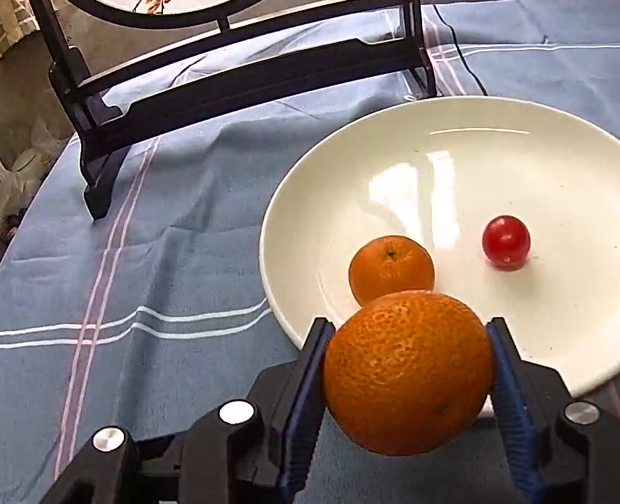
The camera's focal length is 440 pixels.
Q1. I'd like to know the distance between the spot at (585, 270) and the spot at (596, 331). (Unit: centimetres) Round it. Answer in a sentence.
A1. The distance from the spot at (585, 270) to the spot at (596, 331) is 4 centimeters.

Q2. How much is the distance from the spot at (235, 109) to the spot at (614, 53)? (Unit: centimetres) Round it. Answer in a sentence.
A2. In the real scene, the spot at (235, 109) and the spot at (614, 53) are separated by 43 centimeters, point to point.

Q3. Identify the one closer to the camera: the spot at (235, 109) or the spot at (585, 270). Answer in a sentence.
A3. The spot at (235, 109) and the spot at (585, 270) differ in depth, and the closer of them is the spot at (585, 270).

